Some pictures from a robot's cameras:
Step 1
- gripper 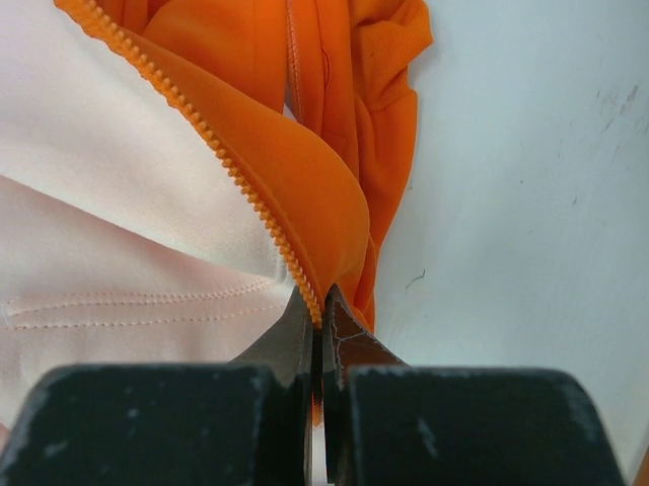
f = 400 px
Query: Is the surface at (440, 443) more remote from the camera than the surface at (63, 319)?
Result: Nope.
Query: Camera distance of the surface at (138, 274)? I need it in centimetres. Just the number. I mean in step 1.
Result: 19.7
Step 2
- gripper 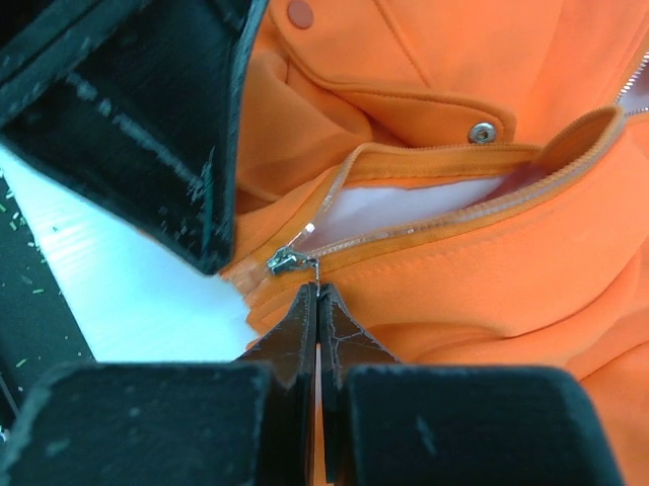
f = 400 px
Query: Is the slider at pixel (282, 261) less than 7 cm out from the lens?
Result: Nope.
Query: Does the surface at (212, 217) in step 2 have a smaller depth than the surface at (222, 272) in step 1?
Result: Yep.
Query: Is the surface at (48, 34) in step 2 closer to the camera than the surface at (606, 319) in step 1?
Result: Yep.
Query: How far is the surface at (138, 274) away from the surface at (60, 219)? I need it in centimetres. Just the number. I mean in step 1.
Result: 4.5
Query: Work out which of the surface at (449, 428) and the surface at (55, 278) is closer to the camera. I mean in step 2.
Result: surface at (449, 428)
